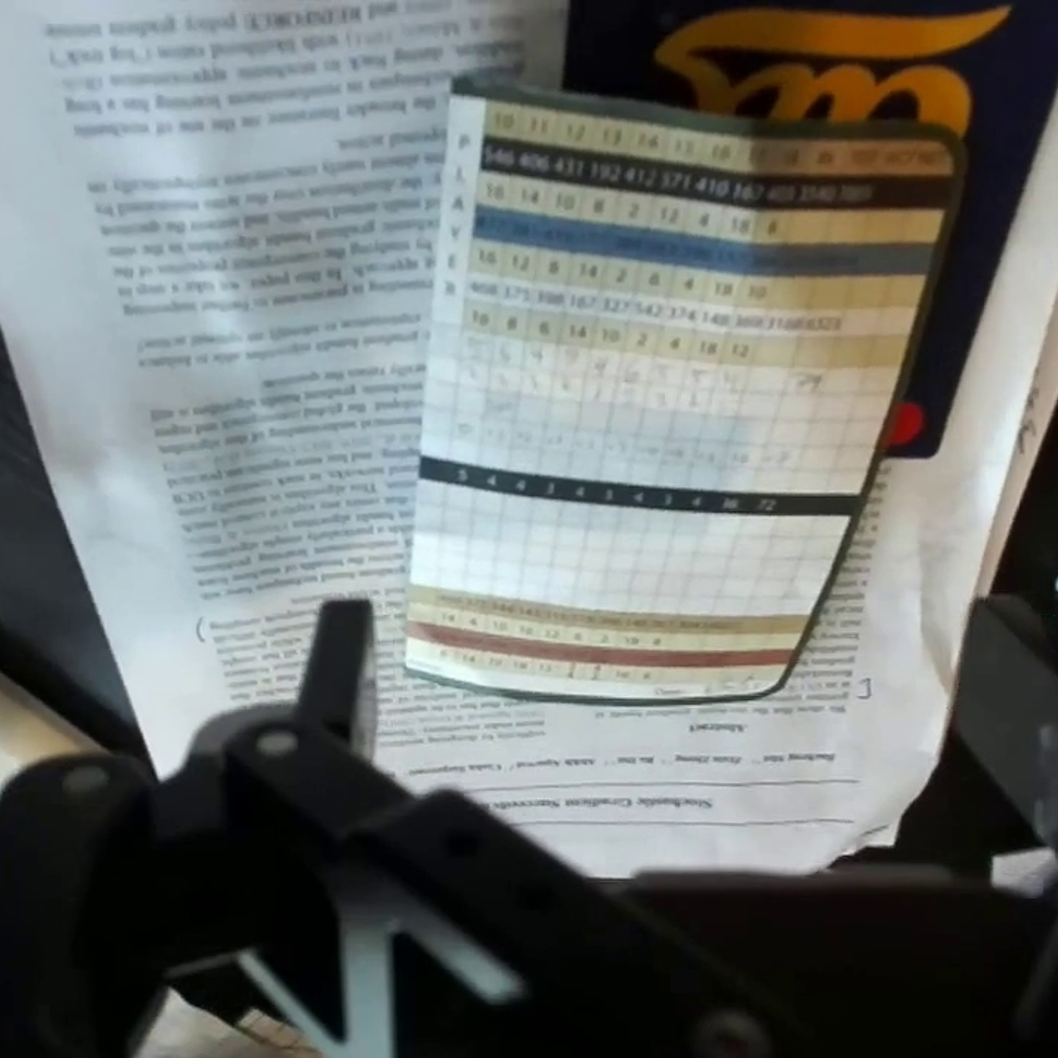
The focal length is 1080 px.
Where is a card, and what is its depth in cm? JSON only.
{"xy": [658, 427], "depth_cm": 23.1}
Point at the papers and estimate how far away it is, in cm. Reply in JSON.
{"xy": [257, 444], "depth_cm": 24.1}
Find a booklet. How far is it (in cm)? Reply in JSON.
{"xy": [834, 59], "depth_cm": 19.3}
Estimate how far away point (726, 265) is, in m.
0.21
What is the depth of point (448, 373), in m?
0.23
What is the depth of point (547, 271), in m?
0.21
